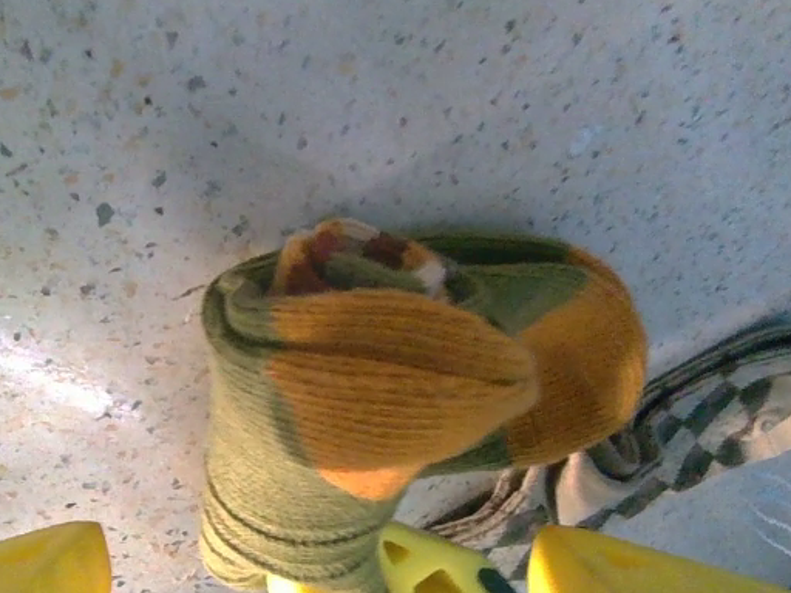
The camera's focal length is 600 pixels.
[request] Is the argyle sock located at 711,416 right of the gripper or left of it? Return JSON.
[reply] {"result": "right"}
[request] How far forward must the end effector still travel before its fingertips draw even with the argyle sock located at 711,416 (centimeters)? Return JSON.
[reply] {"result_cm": 14.8}
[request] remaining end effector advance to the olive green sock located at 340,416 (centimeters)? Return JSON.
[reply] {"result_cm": 1.4}
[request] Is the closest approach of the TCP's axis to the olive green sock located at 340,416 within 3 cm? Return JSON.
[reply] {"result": true}
